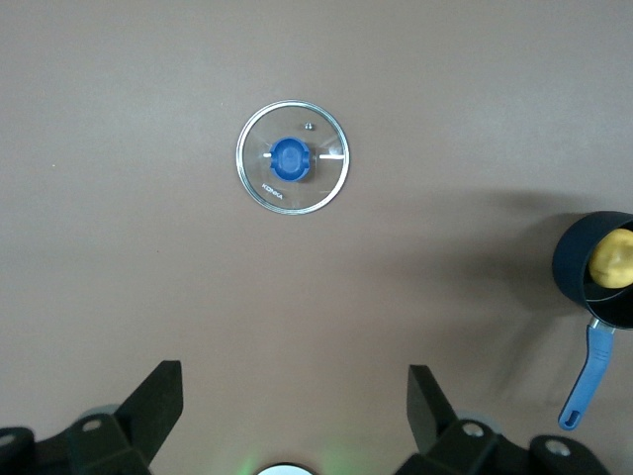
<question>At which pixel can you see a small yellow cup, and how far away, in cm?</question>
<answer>I don't see the small yellow cup anywhere in the frame.</answer>
<question>Need depth of the pot from the camera. Round it.</question>
<answer>57 centimetres</answer>
<question>From where this photo was taken, how far away is the lid? Round it.</question>
<answer>54 centimetres</answer>
<question>Give the depth of the spot at (318,63) relative to the camera. Round it.</question>
<answer>56 centimetres</answer>
<question>Locate the potato with one point.</question>
<answer>(613,256)</answer>
